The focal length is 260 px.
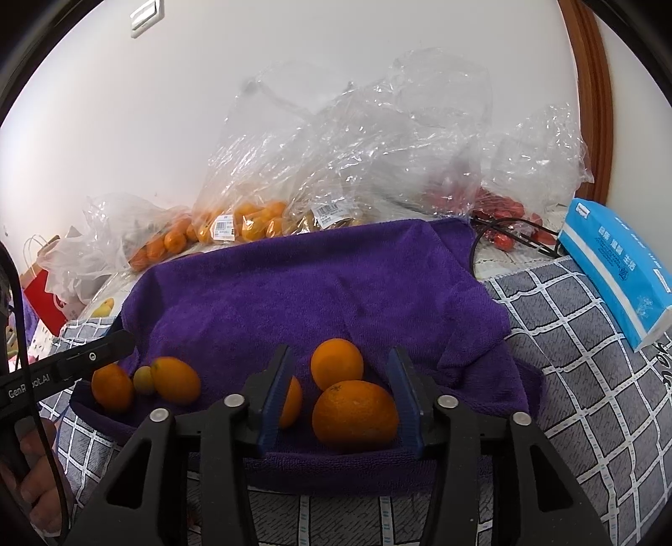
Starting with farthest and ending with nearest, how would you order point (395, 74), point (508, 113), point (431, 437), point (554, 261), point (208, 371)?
point (508, 113), point (554, 261), point (208, 371), point (395, 74), point (431, 437)

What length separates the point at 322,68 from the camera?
277 mm

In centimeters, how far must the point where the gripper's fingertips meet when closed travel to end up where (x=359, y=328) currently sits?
5.4

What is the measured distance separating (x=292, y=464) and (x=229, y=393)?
86 mm

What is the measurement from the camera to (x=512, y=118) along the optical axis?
283 mm

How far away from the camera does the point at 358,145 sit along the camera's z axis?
25.2cm

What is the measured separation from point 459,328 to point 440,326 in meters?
0.021

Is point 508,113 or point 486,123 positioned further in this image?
point 508,113

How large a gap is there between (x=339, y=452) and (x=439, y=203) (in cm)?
25.1

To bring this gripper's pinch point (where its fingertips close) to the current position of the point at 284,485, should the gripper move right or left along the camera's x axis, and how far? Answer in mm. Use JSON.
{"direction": "left", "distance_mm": 29}

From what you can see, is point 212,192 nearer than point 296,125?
No

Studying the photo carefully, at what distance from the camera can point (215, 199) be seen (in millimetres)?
345

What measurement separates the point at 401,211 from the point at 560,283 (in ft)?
0.614

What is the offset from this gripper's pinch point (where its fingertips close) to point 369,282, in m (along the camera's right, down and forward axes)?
(0.023, -0.040, 0.095)

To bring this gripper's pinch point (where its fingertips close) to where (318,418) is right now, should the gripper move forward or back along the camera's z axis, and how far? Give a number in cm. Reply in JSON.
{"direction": "back", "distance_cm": 2.1}

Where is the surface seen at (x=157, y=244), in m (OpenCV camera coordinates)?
(-0.311, -0.071, 0.353)

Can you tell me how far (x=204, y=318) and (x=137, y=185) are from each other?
1.355 feet

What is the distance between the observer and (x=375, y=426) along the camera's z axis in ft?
0.332

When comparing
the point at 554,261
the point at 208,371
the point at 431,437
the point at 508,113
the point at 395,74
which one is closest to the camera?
the point at 431,437

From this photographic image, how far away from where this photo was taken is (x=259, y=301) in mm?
229

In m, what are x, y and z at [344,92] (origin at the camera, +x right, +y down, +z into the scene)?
(0.005, -0.283, 0.300)

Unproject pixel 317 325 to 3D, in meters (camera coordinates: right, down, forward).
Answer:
(-0.018, 0.030, 0.195)

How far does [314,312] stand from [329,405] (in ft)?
0.345

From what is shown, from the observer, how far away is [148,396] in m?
0.152

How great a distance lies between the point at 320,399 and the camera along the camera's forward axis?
114mm

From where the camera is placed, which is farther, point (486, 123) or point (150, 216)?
point (150, 216)

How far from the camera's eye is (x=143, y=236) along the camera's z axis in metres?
0.318
